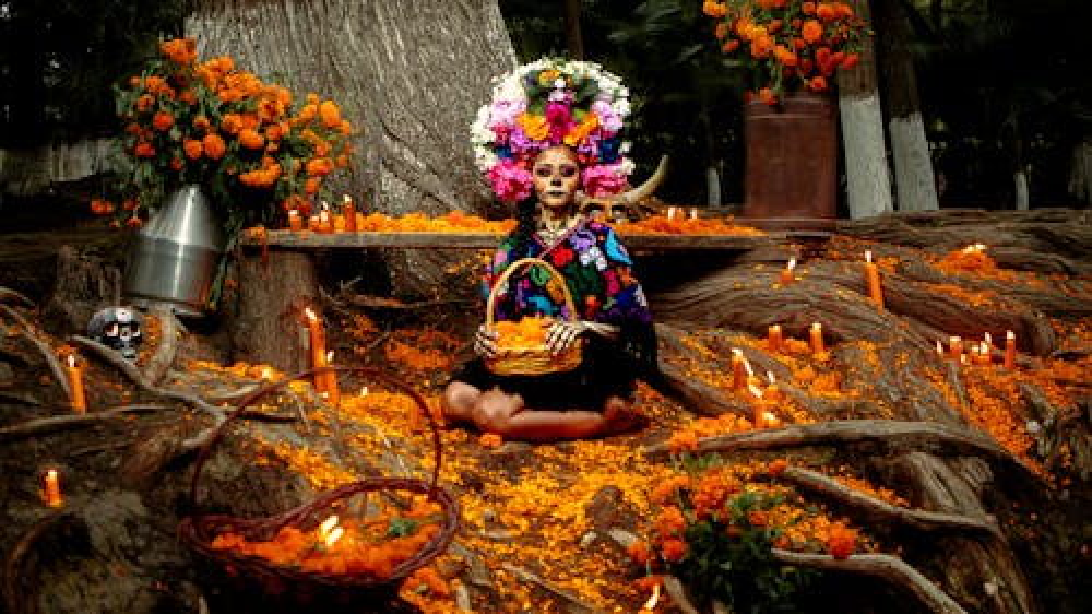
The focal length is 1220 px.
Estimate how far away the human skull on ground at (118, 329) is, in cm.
609.4
